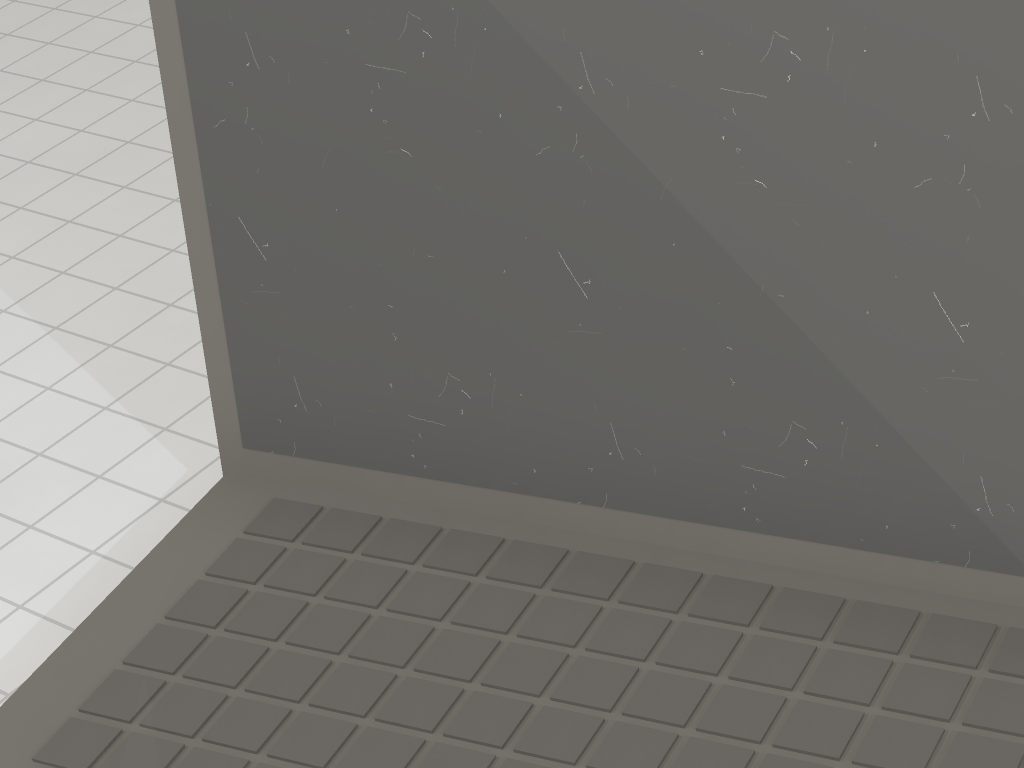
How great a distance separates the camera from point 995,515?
1.788 feet

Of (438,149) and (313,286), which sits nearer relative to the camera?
(438,149)

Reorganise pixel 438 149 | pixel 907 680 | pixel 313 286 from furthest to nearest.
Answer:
1. pixel 313 286
2. pixel 438 149
3. pixel 907 680

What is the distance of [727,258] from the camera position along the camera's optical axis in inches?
21.76

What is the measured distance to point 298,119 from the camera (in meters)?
0.60

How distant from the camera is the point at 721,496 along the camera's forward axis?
58.1cm

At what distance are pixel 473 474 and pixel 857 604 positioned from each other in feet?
0.37

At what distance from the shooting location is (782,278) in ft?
1.80

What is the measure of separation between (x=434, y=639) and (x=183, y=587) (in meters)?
0.08

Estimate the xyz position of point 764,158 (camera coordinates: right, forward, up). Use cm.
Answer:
(5.8, 53.7, 5.2)

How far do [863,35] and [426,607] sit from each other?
18.3 cm

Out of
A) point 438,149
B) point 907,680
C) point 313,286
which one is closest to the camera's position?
point 907,680

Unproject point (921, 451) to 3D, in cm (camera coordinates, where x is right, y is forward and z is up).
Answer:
(9.6, 54.8, -1.6)

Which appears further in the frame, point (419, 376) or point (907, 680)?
point (419, 376)

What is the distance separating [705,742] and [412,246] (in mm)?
152

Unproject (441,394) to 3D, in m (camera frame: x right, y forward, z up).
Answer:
(-0.019, 0.612, -0.003)

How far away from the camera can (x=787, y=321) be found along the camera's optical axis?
55.2 centimetres

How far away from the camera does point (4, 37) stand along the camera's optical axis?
1.01 meters

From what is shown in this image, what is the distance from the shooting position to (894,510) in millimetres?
558

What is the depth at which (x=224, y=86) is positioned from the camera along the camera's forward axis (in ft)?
1.99

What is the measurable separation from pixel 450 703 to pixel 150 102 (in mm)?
429

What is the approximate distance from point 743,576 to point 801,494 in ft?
0.09

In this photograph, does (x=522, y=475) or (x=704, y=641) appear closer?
(x=704, y=641)
